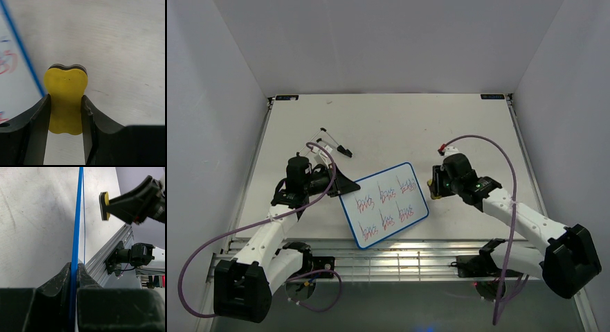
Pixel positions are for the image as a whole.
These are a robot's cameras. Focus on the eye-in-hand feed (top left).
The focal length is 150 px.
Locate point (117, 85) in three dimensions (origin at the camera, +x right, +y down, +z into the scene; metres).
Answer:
(0.050, 0.004, 0.221)

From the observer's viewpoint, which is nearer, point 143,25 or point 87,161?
point 87,161

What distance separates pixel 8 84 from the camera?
0.24 meters

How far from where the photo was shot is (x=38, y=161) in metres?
0.09

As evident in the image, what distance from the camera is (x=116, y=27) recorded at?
0.21 m

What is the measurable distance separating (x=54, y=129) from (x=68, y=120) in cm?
1.9

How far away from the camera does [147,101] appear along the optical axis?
219mm

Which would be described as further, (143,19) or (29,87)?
(29,87)

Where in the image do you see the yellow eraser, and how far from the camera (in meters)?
[66,80], 0.130 meters

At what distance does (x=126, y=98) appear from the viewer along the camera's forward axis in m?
0.22

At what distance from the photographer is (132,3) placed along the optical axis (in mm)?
201

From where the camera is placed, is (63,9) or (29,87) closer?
(63,9)

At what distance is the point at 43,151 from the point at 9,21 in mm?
208

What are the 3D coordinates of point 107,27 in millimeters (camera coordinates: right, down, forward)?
(35, -76, 210)

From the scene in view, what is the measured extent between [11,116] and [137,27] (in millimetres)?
243

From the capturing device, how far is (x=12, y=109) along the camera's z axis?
0.25 metres

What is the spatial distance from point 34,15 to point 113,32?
121 mm

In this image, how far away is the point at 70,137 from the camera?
0.800ft
